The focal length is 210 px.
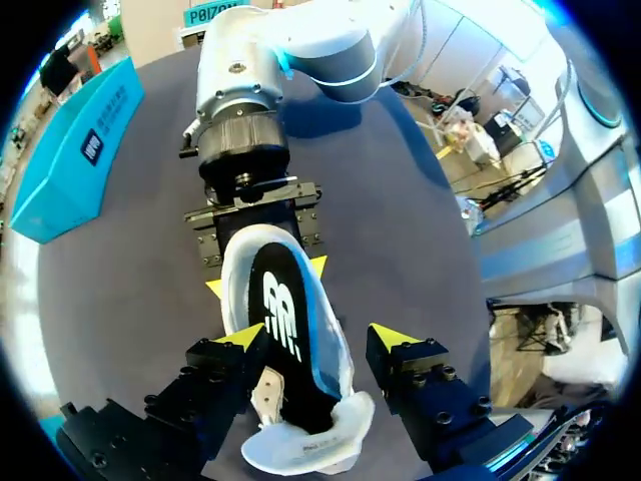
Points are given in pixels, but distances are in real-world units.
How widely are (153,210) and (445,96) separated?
9.091 feet

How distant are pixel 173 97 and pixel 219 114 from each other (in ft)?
1.109

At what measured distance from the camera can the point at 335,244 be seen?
0.264m

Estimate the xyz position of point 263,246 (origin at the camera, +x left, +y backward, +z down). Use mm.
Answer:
(35, -133, 0)

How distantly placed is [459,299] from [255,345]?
312 mm

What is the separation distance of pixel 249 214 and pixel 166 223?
0.147 metres

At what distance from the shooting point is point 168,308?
0.674 feet

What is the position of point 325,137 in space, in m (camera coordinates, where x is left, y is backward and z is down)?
(-0.010, -0.313, -0.175)

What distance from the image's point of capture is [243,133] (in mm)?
114

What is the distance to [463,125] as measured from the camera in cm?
142.3

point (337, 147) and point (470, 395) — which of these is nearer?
point (470, 395)

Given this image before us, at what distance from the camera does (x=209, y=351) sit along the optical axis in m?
0.076

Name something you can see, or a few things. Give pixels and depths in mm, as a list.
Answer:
- black insole [286,332]: 121 mm

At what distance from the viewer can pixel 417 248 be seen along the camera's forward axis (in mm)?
284

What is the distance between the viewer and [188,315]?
20.9 centimetres

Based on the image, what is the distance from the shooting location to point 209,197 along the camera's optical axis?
183 mm

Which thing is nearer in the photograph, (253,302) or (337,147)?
(253,302)

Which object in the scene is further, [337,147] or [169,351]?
[337,147]
